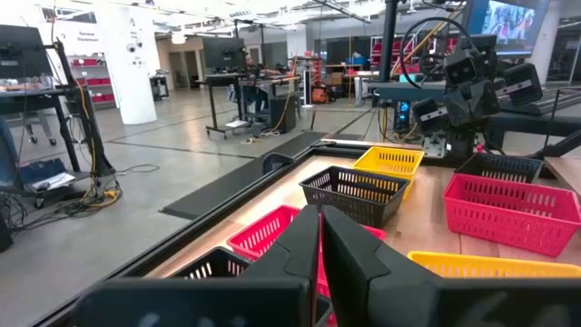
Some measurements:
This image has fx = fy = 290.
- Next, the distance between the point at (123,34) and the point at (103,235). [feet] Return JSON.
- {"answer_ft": 11.4}
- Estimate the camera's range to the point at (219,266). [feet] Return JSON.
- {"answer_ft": 1.2}
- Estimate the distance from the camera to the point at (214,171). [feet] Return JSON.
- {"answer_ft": 9.5}
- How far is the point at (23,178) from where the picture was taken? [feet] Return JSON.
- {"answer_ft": 9.2}
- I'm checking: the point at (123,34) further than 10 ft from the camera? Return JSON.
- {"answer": true}
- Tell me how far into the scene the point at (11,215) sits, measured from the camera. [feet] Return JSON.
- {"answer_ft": 8.3}
